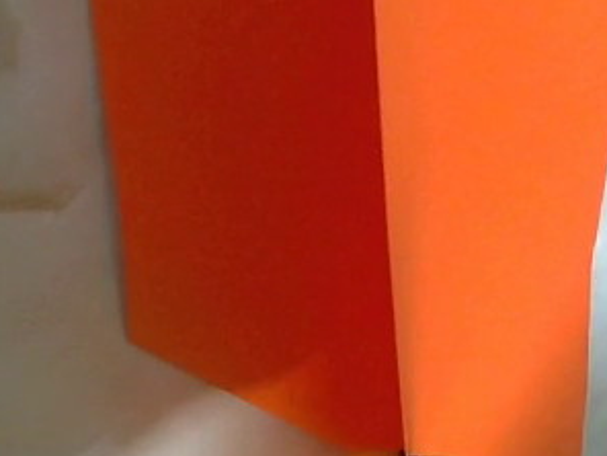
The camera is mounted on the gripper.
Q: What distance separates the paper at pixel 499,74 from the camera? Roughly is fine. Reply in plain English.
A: From the lens, the paper at pixel 499,74 is about 0.12 metres away.
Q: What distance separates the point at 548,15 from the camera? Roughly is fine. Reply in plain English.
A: From the lens, the point at 548,15 is about 0.12 metres away.
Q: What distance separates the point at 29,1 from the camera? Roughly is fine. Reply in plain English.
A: From the lens, the point at 29,1 is about 0.08 metres away.
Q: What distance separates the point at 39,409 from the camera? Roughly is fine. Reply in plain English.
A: From the lens, the point at 39,409 is about 0.09 metres away.
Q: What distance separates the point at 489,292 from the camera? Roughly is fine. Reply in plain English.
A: From the lens, the point at 489,292 is about 0.13 metres away.
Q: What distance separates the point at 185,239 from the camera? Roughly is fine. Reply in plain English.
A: From the lens, the point at 185,239 is about 0.09 metres away.
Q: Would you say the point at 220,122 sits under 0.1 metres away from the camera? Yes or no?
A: Yes
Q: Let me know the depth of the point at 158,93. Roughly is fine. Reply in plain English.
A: The point at 158,93 is at a depth of 0.08 metres.
